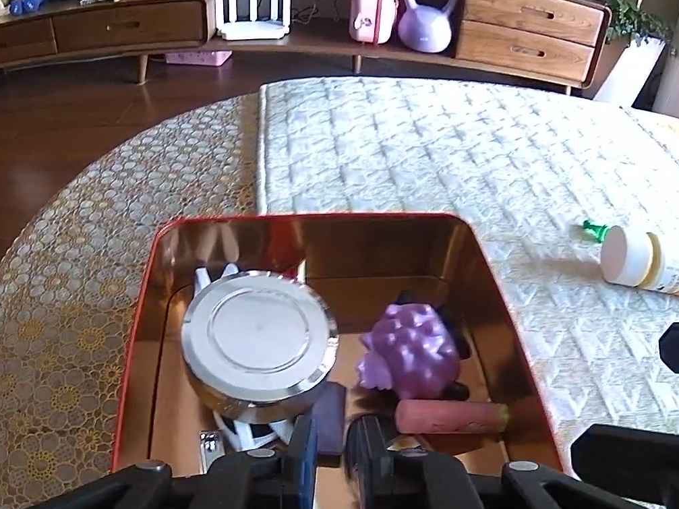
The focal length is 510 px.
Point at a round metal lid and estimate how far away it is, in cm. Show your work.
Location: (258, 331)
Endpoints: (182, 321), (328, 372)
Span in pixels = √((328 - 182)² + (372 - 321)²) = 155 px
Real span ≈ 7.3 cm
Distance from the camera = focal length × real span / span in pixels = 510 × 7.3 / 155 = 24.0 cm
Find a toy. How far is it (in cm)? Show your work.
Location: (410, 348)
Endpoints: (409, 303), (409, 399)
Span in pixels = 399 - 303 = 96 px
Real span ≈ 4.8 cm
Distance from the camera = focal length × real span / span in pixels = 510 × 4.8 / 96 = 25.5 cm
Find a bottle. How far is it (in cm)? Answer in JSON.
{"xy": [659, 263], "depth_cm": 32.2}
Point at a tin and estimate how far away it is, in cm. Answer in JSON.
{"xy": [329, 226], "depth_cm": 29.1}
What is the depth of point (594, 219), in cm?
41.2
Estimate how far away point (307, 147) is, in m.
0.44
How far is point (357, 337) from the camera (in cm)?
30.1
